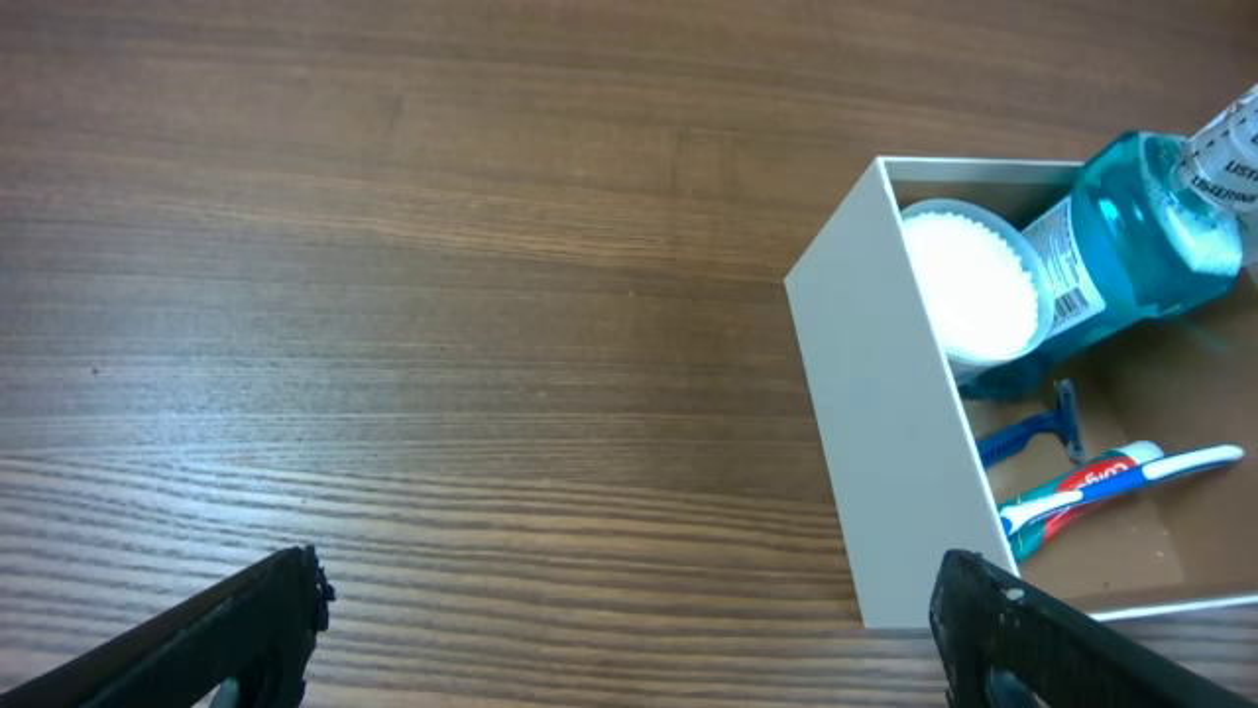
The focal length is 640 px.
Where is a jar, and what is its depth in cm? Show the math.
Pixel: (968, 286)
Endpoints: (952, 200), (1012, 360)
Size in the image = √((1012 − 952)² + (360 − 200)²) = 171 px
True size ≈ 7.7 cm
Depth = focal length × true size ÷ size in the image = 640 × 7.7 ÷ 171 = 28.8 cm
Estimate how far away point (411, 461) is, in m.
0.286
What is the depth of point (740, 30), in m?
0.435
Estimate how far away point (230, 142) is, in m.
0.336
